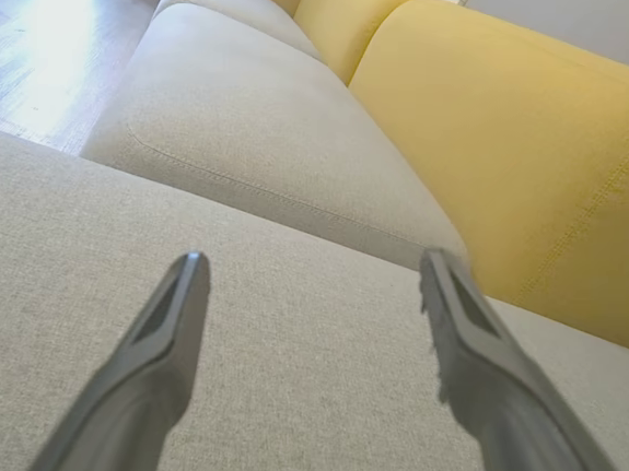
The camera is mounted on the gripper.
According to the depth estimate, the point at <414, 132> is 46.9 in from the camera.
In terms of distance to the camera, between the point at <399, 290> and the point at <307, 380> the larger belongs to the point at <399, 290>.
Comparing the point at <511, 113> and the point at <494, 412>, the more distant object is the point at <511, 113>.
